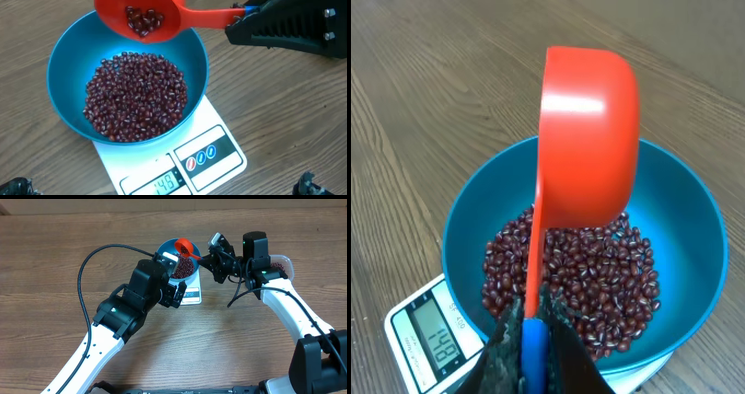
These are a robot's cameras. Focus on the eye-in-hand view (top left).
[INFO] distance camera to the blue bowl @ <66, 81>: 303 mm
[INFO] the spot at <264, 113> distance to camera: 374 mm
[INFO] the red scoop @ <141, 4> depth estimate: 188 mm
